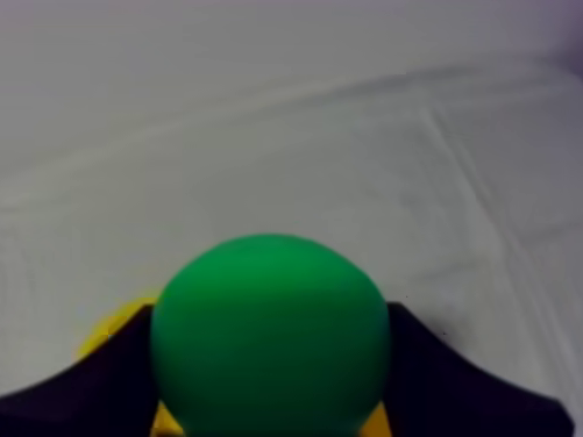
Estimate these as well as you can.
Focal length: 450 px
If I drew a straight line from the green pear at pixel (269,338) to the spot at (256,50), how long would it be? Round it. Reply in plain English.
I get 35 cm.

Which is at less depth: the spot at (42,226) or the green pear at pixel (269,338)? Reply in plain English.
Pretty sure it's the green pear at pixel (269,338).

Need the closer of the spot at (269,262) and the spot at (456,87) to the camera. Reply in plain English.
Closer: the spot at (269,262)

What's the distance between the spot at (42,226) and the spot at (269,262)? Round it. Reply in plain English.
They're about 35 cm apart.

